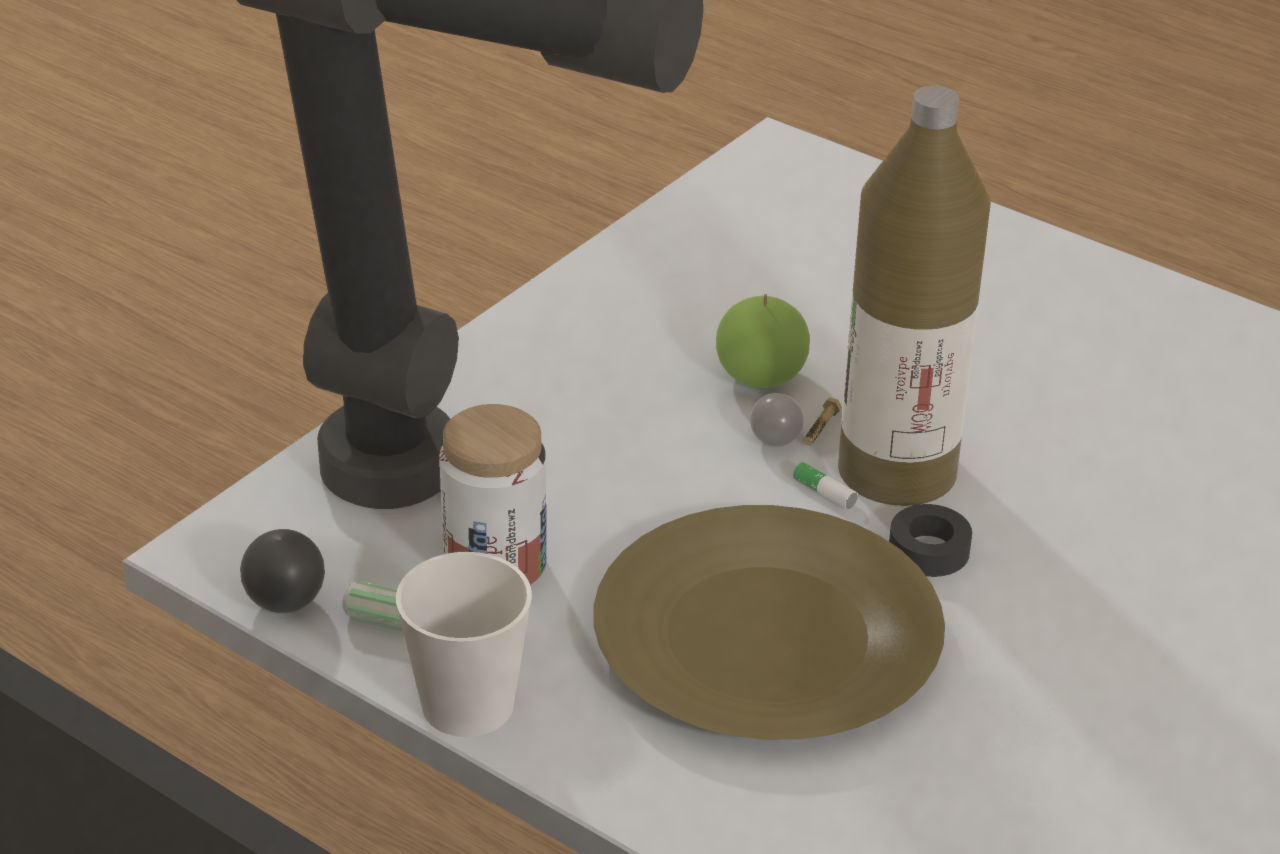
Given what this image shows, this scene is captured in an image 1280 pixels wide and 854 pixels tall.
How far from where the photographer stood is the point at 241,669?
2.56m

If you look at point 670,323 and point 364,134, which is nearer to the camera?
point 364,134

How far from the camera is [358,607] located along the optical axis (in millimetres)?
1590

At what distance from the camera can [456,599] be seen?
1532mm

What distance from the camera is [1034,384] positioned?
183.5cm

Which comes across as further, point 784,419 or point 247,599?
point 784,419

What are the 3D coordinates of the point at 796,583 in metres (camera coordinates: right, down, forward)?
(0.108, 0.108, 1.637)

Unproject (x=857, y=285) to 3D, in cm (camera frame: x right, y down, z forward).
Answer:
(15.0, -9.8, 163.7)

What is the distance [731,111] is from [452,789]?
1.44 meters

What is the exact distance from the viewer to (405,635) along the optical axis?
4.863ft

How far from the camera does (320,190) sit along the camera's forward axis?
1.54 m

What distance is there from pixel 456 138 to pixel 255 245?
1.280ft

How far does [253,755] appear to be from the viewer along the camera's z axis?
245.5 centimetres

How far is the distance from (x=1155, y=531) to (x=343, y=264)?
606 millimetres

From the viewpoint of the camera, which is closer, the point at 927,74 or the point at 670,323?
the point at 670,323

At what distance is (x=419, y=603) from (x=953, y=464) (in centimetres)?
42.8

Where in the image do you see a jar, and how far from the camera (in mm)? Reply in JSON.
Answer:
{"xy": [495, 486], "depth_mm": 1564}

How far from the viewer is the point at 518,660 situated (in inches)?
59.04
